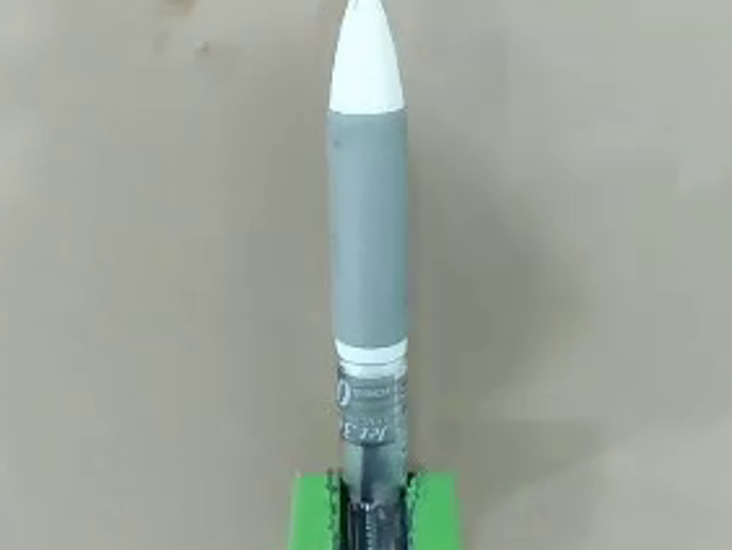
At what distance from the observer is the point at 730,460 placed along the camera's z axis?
6.71 inches

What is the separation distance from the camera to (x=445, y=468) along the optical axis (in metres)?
0.169

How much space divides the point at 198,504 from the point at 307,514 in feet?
0.131

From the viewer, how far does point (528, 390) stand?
0.164 meters

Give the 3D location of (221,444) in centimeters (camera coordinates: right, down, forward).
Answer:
(-2.6, 3.0, 16.6)

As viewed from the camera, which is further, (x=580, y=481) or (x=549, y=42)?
(x=580, y=481)

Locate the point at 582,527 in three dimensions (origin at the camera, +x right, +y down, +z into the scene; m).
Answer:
(0.042, 0.049, 0.175)

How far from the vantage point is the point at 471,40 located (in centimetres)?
14.2

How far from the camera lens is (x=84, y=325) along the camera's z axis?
0.157 m

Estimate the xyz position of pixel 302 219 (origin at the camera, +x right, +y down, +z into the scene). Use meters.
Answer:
(-0.010, -0.009, 0.151)

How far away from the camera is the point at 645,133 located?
14.8cm

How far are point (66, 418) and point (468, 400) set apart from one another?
7.2cm

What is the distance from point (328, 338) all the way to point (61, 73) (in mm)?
62

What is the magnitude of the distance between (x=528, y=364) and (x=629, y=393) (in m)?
0.020

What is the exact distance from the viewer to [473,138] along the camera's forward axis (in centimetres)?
14.7

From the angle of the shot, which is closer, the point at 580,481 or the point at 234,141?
the point at 234,141

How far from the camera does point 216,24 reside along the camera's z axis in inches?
5.49

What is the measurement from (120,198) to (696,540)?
12.8 centimetres

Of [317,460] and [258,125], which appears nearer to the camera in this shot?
[258,125]

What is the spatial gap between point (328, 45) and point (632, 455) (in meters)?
0.093

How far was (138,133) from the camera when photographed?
0.145m
